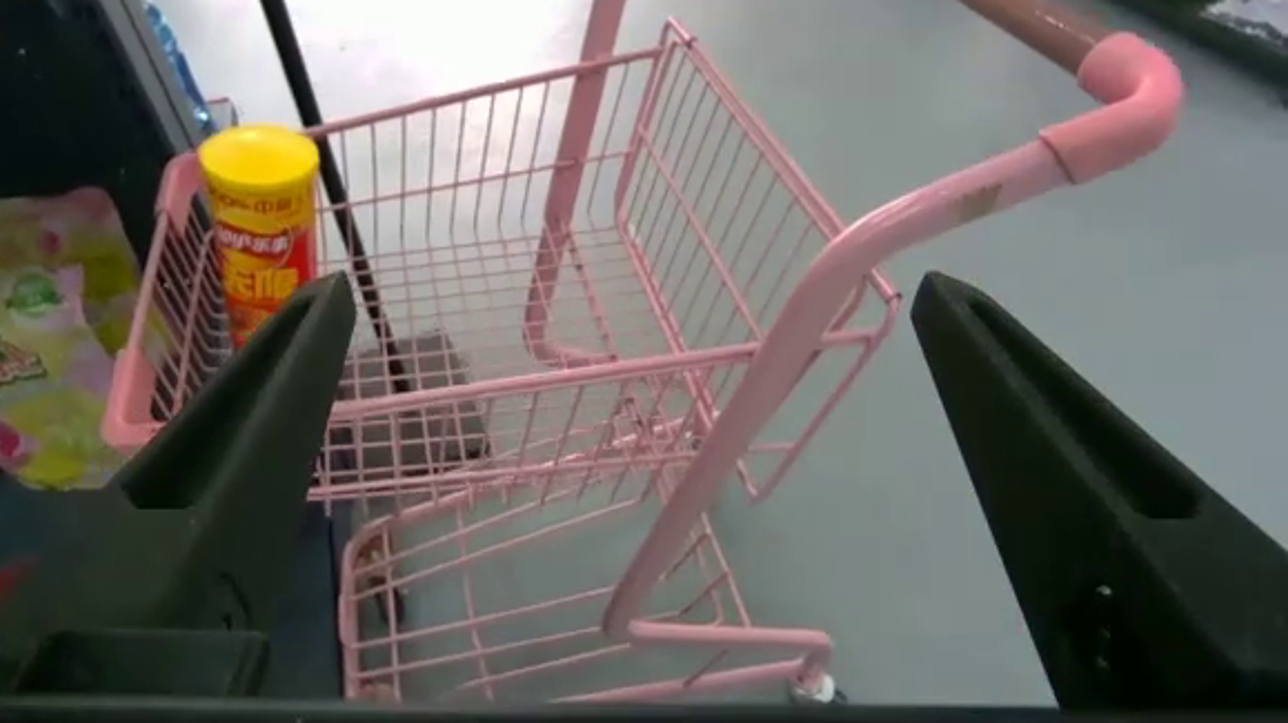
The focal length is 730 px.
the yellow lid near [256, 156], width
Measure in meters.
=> Side to side, the width of the yellow lid near [256, 156] is about 0.068 meters.
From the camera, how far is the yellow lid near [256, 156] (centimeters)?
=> The camera sees the yellow lid near [256, 156] at a depth of 44.9 centimeters.
